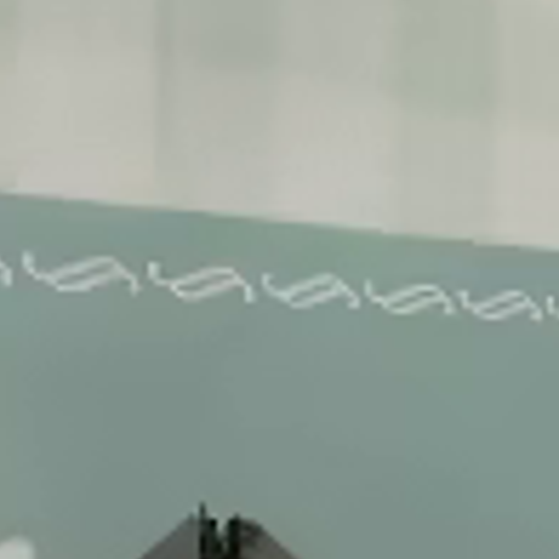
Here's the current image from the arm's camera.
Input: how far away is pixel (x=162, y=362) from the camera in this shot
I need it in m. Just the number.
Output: 0.36
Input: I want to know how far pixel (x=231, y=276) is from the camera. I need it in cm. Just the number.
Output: 37
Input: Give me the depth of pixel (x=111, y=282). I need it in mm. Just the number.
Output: 352
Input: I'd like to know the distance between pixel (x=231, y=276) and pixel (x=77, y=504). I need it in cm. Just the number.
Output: 8
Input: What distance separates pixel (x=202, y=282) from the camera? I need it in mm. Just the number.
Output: 367
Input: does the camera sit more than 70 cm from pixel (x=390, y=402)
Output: No
